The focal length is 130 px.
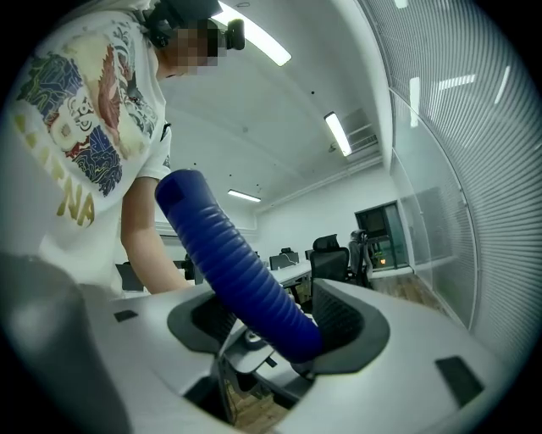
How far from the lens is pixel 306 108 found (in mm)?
2174

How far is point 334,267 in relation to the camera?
1269 mm

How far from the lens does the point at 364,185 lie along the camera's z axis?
316.5 centimetres

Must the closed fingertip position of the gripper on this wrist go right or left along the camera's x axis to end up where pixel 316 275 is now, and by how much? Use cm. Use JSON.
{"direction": "right", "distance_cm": 53.2}

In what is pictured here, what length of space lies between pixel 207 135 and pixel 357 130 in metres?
3.328

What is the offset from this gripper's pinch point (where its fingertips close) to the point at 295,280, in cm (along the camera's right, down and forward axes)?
(31.0, 84.7, 153.6)

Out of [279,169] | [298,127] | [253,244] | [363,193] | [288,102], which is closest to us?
[288,102]

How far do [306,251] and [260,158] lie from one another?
282.2 cm

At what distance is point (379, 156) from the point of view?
8.624ft

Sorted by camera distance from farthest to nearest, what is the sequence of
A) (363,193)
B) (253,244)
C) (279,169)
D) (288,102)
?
(253,244)
(279,169)
(363,193)
(288,102)

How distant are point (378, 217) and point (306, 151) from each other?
2.791 m

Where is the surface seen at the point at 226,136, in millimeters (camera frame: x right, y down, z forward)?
(-1107, -1846, 2564)

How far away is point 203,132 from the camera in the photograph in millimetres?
2341

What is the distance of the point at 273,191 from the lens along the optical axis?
199.06 inches

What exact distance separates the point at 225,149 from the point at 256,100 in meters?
1.435

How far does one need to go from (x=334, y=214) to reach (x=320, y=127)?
97.36 inches

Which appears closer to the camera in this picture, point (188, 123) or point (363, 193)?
point (188, 123)

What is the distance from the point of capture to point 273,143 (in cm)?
298.5

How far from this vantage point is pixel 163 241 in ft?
10.569

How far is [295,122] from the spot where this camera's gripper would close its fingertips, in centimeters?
324.4

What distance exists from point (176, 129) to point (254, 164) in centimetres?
222.3

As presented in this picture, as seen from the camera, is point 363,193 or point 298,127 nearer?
point 298,127

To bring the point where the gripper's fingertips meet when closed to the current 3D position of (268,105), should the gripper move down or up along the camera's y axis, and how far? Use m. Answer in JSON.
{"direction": "up", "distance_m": 2.247}

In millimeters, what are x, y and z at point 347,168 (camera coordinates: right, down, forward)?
(2144, -1383, 3286)

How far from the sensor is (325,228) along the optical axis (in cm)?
380.2

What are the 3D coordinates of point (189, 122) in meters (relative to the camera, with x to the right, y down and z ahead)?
(-1.790, -1.962, 2.020)

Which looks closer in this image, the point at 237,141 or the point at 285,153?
the point at 237,141
